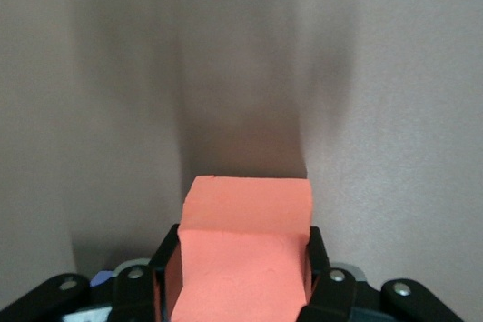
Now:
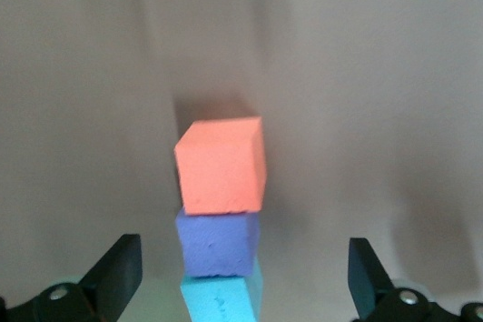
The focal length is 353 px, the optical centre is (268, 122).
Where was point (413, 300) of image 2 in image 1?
on the gripper
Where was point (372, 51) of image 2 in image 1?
[383, 122]
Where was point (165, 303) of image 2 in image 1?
out of view
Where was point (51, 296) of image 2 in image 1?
on the gripper
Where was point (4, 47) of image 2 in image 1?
out of view
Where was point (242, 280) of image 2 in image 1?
out of view
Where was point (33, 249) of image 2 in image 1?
out of view
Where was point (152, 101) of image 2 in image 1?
[44, 147]
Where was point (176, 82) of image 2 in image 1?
[81, 125]
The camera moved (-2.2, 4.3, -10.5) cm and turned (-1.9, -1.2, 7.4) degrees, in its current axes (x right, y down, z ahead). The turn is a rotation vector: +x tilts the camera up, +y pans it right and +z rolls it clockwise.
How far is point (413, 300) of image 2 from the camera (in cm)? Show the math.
Same point in image 1: it moves with the camera, so can't triangulate
Estimated depth ≈ 10.3 cm
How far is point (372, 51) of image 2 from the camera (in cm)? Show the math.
Same point in image 1: (383, 122)
Lens distortion: small
Without the rotation = (383, 122) rotated by (1.9, 1.2, -7.4) degrees = (390, 95)
Shift in y = 95 - 51 = 44 px
Pixels from centre = 95 - 122 = -27 px
Depth = (focal length × move down - pixels from centre × move ahead) / shift = (353 × 4.3 - (-27) × (-10.5)) / 44 = (1517.9 - 283.5) / 44 = 1234.4 / 44 = 28.1 cm
